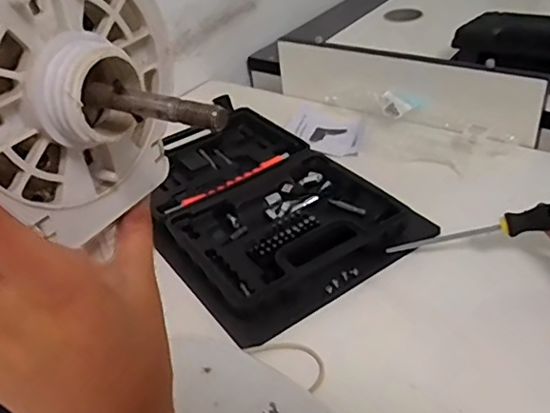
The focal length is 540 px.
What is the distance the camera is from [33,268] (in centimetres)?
17.9

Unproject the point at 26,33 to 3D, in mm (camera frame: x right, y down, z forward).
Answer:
(-81, -57, 178)

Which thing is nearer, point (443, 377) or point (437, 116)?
point (443, 377)

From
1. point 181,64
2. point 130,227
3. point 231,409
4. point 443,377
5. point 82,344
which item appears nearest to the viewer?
point 82,344

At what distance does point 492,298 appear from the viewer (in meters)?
0.516

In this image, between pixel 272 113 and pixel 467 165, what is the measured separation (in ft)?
1.158

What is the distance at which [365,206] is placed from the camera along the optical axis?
58.3cm

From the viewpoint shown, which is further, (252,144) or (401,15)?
(401,15)

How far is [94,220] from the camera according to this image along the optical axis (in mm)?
224

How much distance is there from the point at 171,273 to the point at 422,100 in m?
0.412

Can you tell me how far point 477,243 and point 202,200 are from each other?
0.985ft

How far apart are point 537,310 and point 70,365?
0.440 meters

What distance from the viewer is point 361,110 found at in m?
0.808

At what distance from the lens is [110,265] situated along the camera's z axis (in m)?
0.224

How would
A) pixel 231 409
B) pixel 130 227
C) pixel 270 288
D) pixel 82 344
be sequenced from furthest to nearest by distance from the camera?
1. pixel 270 288
2. pixel 231 409
3. pixel 130 227
4. pixel 82 344

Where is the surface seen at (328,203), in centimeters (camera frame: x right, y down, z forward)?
(6.0, -0.4, 60.8)

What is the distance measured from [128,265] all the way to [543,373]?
0.375 m

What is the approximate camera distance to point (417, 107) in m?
0.741

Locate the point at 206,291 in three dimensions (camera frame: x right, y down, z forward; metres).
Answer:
(-0.068, 0.085, 0.541)

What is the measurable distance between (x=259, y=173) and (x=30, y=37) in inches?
18.65

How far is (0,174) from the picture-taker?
0.186 meters

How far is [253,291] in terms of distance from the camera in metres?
0.500

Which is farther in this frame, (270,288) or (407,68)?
(407,68)
